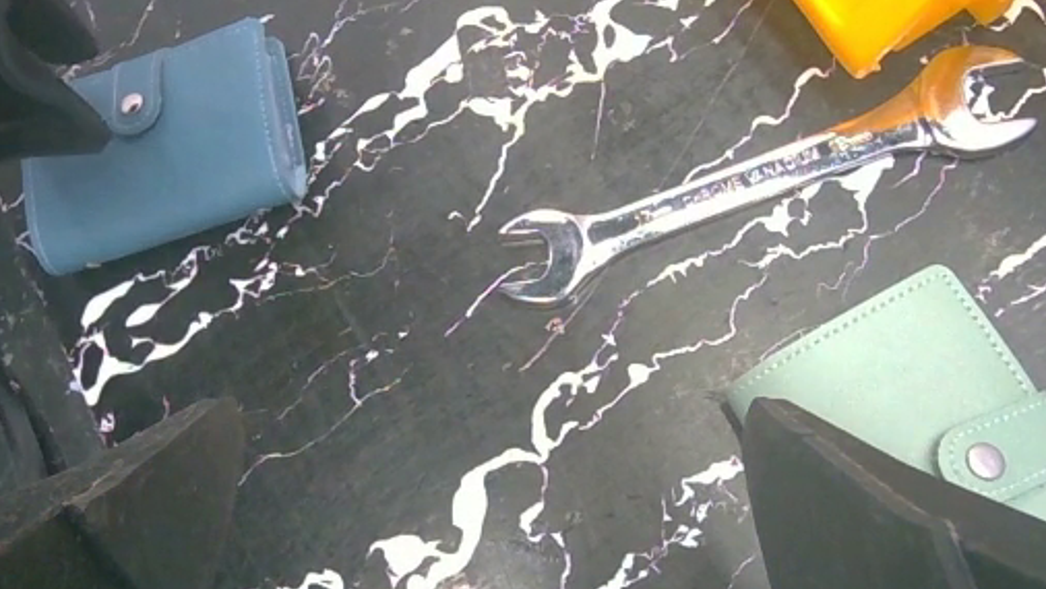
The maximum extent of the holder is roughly one hundred seven millimetres.
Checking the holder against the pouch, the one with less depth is the pouch.
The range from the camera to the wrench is three hundred millimetres.
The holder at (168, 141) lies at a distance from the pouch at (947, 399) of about two hundred seventy-three millimetres.
